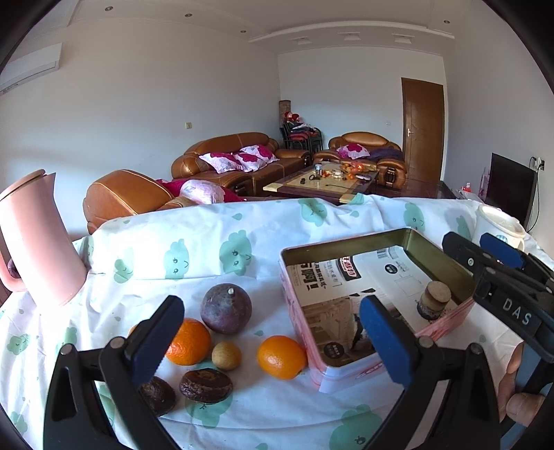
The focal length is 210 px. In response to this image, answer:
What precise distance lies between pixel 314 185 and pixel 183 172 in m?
1.531

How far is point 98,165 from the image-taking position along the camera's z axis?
1547 millimetres

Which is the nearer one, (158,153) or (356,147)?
(158,153)

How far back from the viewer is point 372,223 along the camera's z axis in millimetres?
284

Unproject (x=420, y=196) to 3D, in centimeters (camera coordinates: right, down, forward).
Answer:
(237.5, -64.5, 269.7)

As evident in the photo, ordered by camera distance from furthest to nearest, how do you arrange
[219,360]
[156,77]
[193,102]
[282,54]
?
1. [282,54]
2. [193,102]
3. [156,77]
4. [219,360]

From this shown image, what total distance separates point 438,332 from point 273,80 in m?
4.844

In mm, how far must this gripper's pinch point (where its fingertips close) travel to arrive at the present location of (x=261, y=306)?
103

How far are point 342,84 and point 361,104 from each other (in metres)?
0.549

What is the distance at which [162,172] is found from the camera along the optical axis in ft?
7.484

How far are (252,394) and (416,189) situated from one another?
12.730ft

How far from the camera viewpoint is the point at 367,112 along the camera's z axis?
129.16 inches

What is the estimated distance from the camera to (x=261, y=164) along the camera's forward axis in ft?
8.790

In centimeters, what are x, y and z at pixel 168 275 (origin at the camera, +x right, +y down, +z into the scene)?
(-14.5, 5.4, 27.3)

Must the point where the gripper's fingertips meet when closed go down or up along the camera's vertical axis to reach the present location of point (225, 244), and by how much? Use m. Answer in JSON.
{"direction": "up", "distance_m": 0.025}

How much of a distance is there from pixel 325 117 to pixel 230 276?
442.1 cm

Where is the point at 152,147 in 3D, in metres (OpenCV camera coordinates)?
(-1.401, -1.058, 2.059)

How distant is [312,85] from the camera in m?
3.505

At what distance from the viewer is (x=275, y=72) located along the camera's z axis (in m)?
3.566

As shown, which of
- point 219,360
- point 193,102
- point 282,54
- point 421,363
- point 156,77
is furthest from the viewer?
point 282,54

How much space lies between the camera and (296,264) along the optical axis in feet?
0.837

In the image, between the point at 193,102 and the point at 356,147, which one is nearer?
the point at 193,102

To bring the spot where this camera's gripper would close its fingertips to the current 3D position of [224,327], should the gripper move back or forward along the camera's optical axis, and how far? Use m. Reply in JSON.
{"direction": "forward", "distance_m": 0.044}

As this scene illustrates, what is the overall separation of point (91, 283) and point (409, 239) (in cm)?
49.5

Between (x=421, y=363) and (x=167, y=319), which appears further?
(x=167, y=319)

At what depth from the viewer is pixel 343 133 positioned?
145.92 inches

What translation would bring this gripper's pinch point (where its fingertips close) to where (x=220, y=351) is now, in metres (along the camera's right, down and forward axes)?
(-0.042, 0.061, 0.025)
